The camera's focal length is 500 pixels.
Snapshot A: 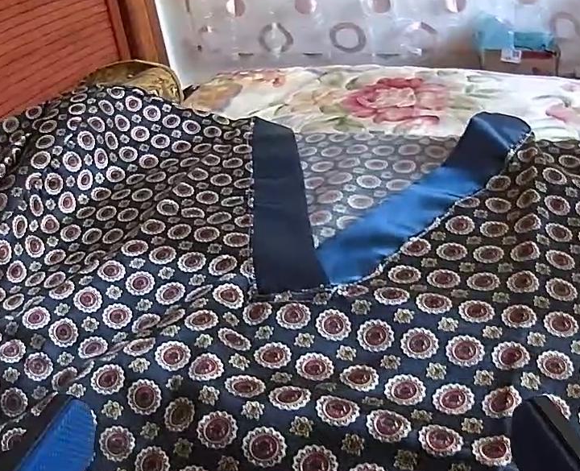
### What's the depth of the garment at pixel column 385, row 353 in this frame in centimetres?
18.2 centimetres.

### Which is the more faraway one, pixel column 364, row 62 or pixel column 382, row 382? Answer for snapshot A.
Pixel column 364, row 62.

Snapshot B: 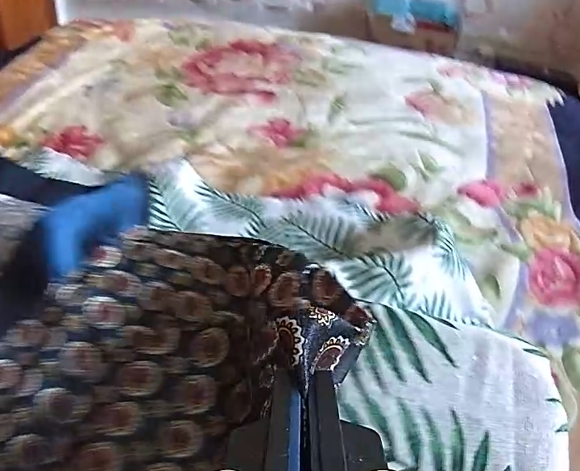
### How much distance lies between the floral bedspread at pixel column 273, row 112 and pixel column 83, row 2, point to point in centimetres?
162.4 centimetres.

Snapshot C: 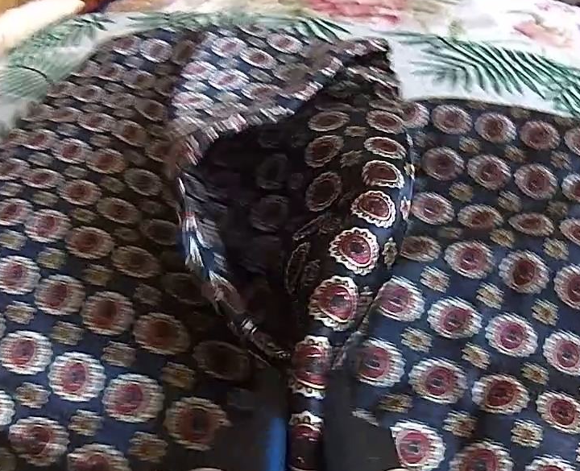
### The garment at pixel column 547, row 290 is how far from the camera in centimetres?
14.9 centimetres.

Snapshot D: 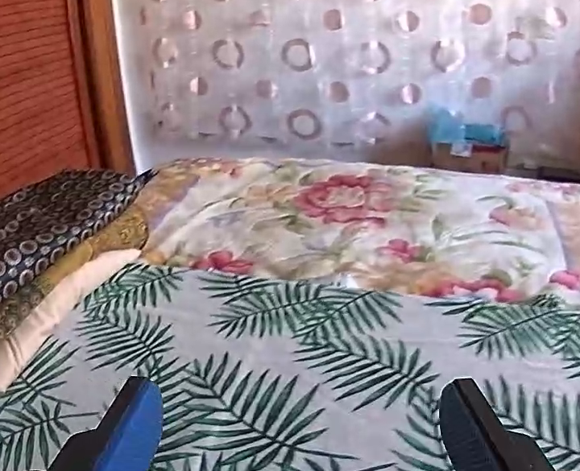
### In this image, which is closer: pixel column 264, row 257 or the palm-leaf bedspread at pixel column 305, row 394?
The palm-leaf bedspread at pixel column 305, row 394.

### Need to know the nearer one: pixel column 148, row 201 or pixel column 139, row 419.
Pixel column 139, row 419.

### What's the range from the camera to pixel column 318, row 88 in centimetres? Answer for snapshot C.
19.4 centimetres.

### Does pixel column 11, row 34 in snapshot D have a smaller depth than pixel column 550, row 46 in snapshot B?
Yes.

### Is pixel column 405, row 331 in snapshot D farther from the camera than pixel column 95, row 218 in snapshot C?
Yes.

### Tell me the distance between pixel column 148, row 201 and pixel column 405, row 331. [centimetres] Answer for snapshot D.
100.2 centimetres.

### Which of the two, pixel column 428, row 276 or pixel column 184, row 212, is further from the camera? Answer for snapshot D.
Pixel column 184, row 212.

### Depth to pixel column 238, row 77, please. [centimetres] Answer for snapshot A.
148.5 centimetres.

